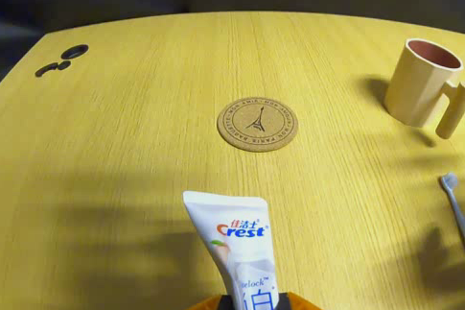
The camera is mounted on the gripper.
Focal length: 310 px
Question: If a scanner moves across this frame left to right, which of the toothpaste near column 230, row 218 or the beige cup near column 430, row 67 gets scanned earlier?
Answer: The toothpaste.

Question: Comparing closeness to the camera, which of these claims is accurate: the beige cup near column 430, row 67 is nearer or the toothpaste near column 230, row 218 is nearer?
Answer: The toothpaste is nearer.

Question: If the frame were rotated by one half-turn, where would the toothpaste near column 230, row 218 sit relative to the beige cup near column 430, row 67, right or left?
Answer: Right.

